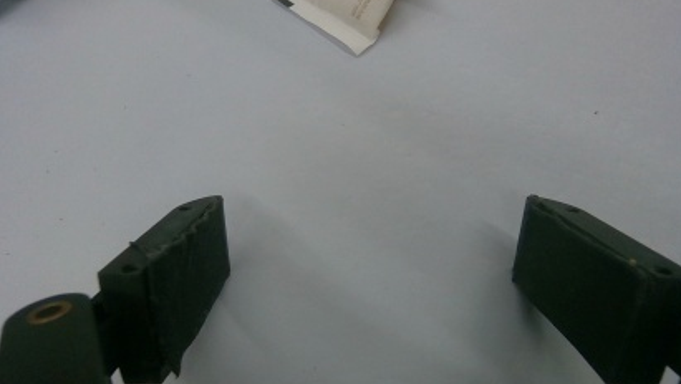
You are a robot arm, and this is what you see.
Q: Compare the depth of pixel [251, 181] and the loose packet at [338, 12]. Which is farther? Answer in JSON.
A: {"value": "loose packet at [338, 12]"}
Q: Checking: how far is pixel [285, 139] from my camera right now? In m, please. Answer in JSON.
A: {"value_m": 0.120}
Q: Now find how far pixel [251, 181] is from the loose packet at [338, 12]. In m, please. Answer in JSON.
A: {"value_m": 0.079}
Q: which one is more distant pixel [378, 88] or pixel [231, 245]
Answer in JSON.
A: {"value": "pixel [378, 88]"}
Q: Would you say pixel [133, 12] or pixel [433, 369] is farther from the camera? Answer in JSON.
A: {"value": "pixel [133, 12]"}
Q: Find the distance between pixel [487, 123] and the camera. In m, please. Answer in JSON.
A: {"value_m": 0.123}
